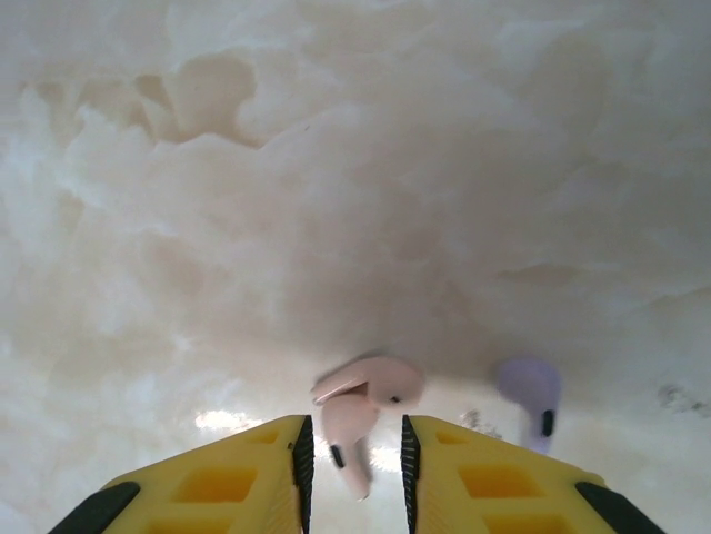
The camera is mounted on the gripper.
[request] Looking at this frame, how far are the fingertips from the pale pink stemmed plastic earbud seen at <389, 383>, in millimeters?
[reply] 37 millimeters
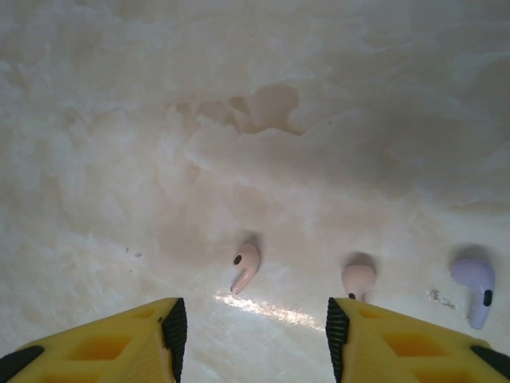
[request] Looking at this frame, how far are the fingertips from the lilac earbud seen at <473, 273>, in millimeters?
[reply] 102 millimeters
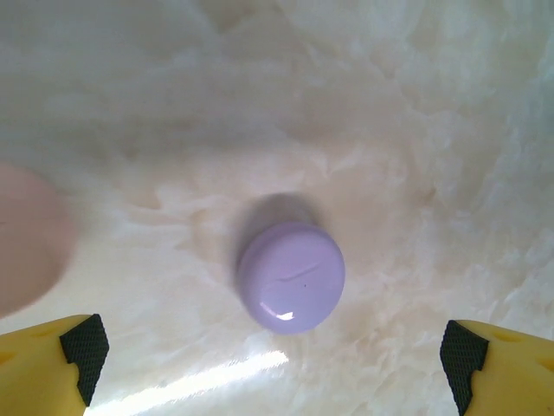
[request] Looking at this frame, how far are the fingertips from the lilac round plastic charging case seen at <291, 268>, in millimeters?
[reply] 49 millimeters
